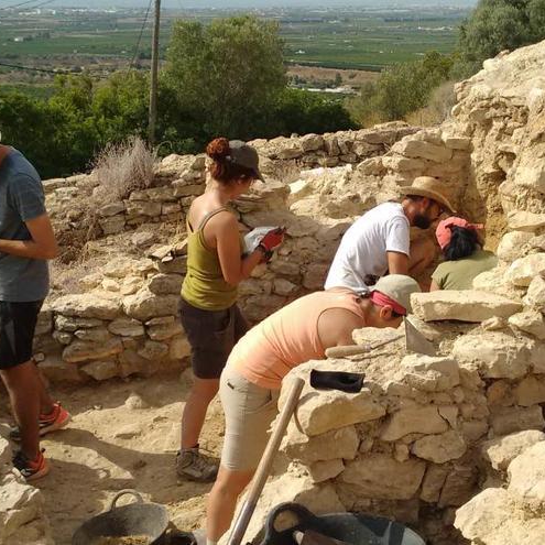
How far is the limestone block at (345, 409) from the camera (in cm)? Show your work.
Edges: (294, 420), (377, 398)
Actual size ≈ 38.4 cm
Size in pixels = sqrt((377 - 294)^2 + (420 - 398)^2) = 86 px
Focal length ≈ 790 px
Distance = focal length * actual size / size in pixels = 790 * 38.4 / 86 = 352.7 cm
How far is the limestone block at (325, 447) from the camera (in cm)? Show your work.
Edges: (284, 454), (359, 439)
Actual size ≈ 35.1 cm
Size in pixels = sqrt((359 - 284)^2 + (454 - 439)^2) = 76 px
Distance = focal length * actual size / size in pixels = 790 * 35.1 / 76 = 364.9 cm
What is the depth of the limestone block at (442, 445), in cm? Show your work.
Edges: (411, 453), (465, 440)
Actual size ≈ 26.3 cm
Size in pixels = sqrt((465 - 411)^2 + (453 - 440)^2) = 56 px
Distance = focal length * actual size / size in pixels = 790 * 26.3 / 56 = 371.0 cm
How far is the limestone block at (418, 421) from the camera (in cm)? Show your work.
Edges: (379, 435), (448, 423)
Actual size ≈ 32.8 cm
Size in pixels = sqrt((448 - 379)^2 + (435 - 423)^2) = 70 px
Distance = focal length * actual size / size in pixels = 790 * 32.8 / 70 = 370.2 cm
